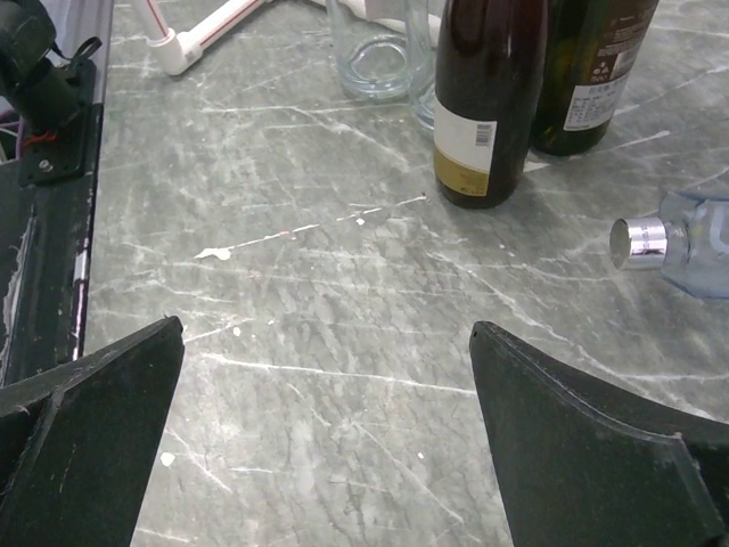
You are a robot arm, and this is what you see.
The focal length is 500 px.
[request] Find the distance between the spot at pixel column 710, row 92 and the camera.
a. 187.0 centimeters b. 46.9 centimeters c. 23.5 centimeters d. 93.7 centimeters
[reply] b
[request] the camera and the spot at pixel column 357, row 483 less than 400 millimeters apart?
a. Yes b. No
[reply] a
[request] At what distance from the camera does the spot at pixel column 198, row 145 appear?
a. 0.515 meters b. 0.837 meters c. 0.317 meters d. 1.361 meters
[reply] a
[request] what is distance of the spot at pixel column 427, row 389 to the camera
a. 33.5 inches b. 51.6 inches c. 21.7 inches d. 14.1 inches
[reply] d
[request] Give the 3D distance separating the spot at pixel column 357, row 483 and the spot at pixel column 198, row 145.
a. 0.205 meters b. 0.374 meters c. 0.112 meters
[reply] b
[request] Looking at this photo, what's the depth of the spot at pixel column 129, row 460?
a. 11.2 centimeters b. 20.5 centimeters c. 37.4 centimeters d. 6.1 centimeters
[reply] a
